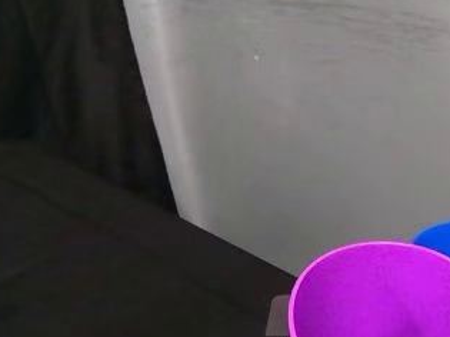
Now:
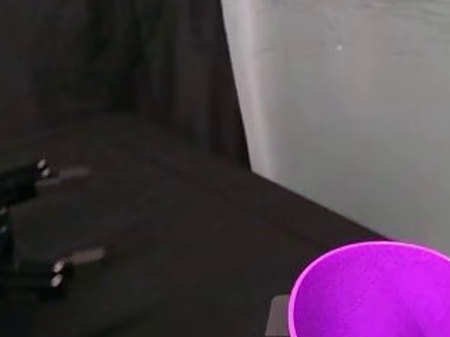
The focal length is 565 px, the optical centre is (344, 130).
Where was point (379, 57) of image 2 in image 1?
[298, 67]
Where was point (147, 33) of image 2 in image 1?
[42, 48]
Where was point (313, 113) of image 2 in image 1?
[234, 128]
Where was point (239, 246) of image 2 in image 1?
[128, 300]
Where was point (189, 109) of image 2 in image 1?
[97, 129]
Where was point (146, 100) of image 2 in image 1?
[46, 122]
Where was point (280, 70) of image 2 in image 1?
[197, 83]
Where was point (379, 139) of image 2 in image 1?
[304, 154]
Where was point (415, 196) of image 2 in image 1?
[344, 213]
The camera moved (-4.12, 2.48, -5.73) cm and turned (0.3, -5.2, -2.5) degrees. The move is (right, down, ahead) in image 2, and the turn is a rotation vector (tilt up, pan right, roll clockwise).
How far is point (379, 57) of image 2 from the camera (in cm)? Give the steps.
Same point in image 1: (298, 67)
Lens distortion: small
Corrected for the turn = (298, 67) rotated by (-0.3, 5.2, 2.5) degrees = (352, 69)
Shift in x = 352 - 379 = -27 px
Pixels from centre = 352 - 344 = 8 px
Depth = (focal length × move right - pixels from centre × move ahead) / shift = (565 × (-4.12) - 8 × (-5.73)) / (-27) = (-2327.8 - (-45.84)) / (-27) = -2281.96 / (-27) = 84.5 cm
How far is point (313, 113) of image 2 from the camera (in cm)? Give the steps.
Same point in image 1: (234, 128)
Lens distortion: small
Corrected for the turn = (234, 128) rotated by (-0.3, 5.2, 2.5) degrees = (287, 127)
Shift in x = 287 - 313 = -26 px
Pixels from centre = 287 - 344 = -57 px
Depth = (focal length × move right - pixels from centre × move ahead) / shift = (565 × (-4.12) - (-57) × (-5.73)) / (-26) = (-2327.8 - 326.61) / (-26) = -2654.41 / (-26) = 102.1 cm
